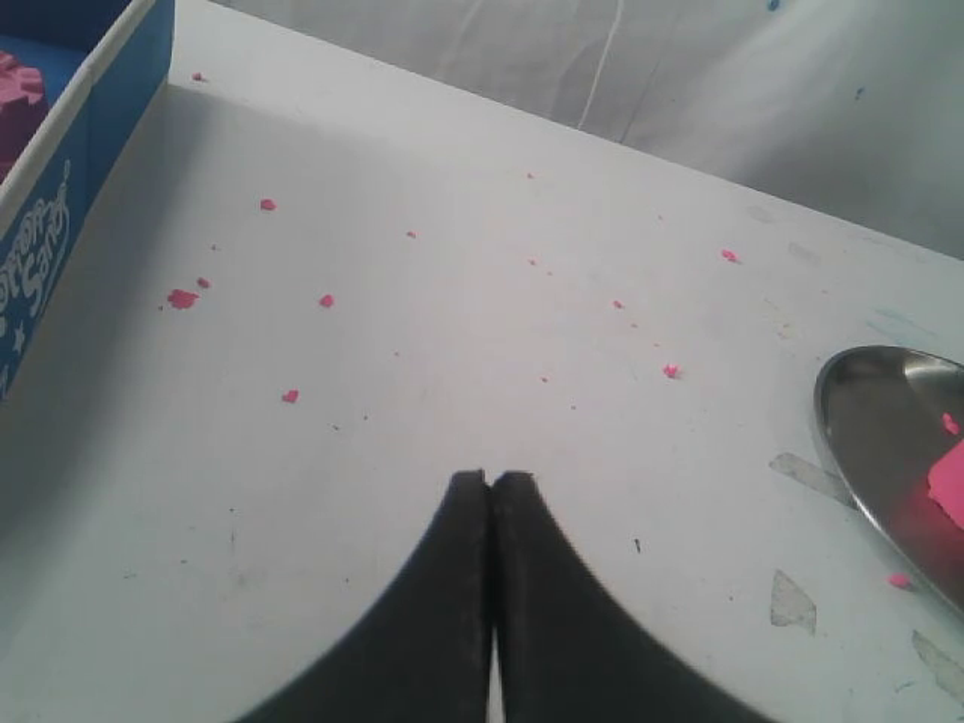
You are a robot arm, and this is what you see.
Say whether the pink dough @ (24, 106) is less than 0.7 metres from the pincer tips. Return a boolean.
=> true
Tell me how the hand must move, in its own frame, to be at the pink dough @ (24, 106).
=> left 0.239 metres / up 0.043 metres / forward 0.305 metres
